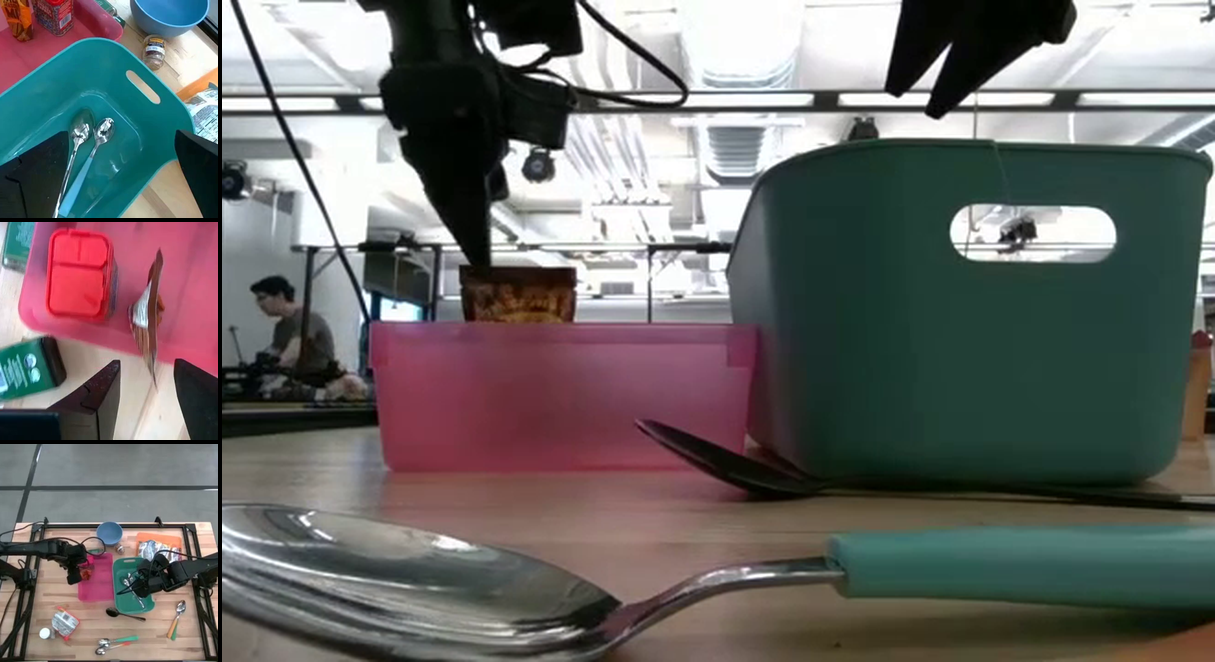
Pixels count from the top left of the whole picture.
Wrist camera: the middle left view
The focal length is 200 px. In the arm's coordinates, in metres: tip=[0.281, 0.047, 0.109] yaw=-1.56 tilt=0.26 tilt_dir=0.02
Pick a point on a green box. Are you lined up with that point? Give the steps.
Green box: at (16, 370)
Going straight down, the gripper lands at: (139, 339)
Error right in the picture: about -0.130 m
Error up in the picture: about -0.028 m
Picture right, in the arm's axes = (cos(yaw), sin(yaw)) = (cos(-1.56), sin(-1.56)) = (0.011, -1.000)
Picture up, in the arm's axes = (-sin(yaw), cos(yaw)) = (1.000, 0.011)
Move = error right * picture right + error up * picture up = -0.130 * (0.011, -1.000) + (-0.028) * (1.000, 0.011) = (-0.029, 0.130) m
New position = tip + move = (0.281, 0.047) + (-0.029, 0.130) = (0.252, 0.177) m
Distance to move = sqrt((-0.029)^2 + 0.130^2) = 0.133 m
Lined up (within 0.02 m)? 0.133 >= 0.02, so no
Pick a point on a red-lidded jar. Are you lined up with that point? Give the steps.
Red-lidded jar: at (80, 273)
Going straight down, the gripper lands at: (139, 339)
Error right in the picture: about -0.046 m
Error up in the picture: about 0.061 m
Picture right, in the arm's axes = (cos(yaw), sin(yaw)) = (cos(-1.56), sin(-1.56)) = (0.011, -1.000)
Picture up, in the arm's axes = (-sin(yaw), cos(yaw)) = (1.000, 0.011)
Move = error right * picture right + error up * picture up = -0.046 * (0.011, -1.000) + 0.061 * (1.000, 0.011) = (0.060, 0.047) m
New position = tip + move = (0.281, 0.047) + (0.060, 0.047) = (0.341, 0.094) m
Distance to move = sqrt(0.060^2 + 0.047^2) = 0.076 m
Lined up (within 0.02 m)? 0.076 >= 0.02, so no
